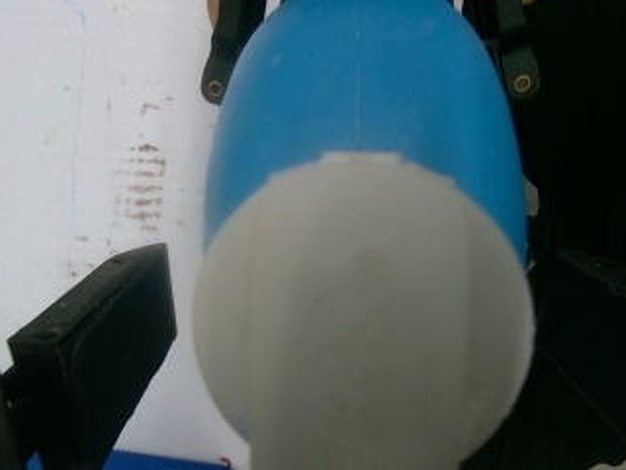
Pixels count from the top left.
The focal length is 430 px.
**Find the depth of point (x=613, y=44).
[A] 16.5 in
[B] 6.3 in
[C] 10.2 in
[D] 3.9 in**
A

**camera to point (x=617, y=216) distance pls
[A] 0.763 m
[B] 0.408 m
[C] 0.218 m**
B

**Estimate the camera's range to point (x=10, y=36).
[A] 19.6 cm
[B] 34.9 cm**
B

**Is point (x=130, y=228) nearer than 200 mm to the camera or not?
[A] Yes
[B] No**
B

